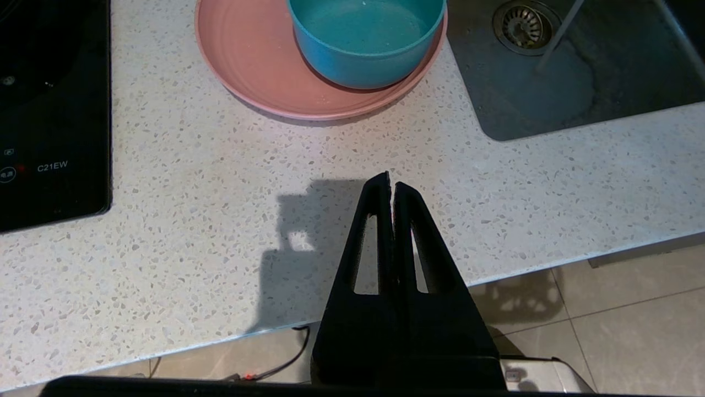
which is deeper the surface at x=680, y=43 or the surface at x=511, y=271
The surface at x=680, y=43

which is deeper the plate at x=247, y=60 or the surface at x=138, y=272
The plate at x=247, y=60

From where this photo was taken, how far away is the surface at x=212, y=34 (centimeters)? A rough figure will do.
Approximately 29 cm

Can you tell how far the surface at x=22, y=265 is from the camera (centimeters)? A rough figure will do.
Approximately 25 cm

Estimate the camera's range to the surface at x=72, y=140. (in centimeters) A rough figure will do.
Approximately 27 cm

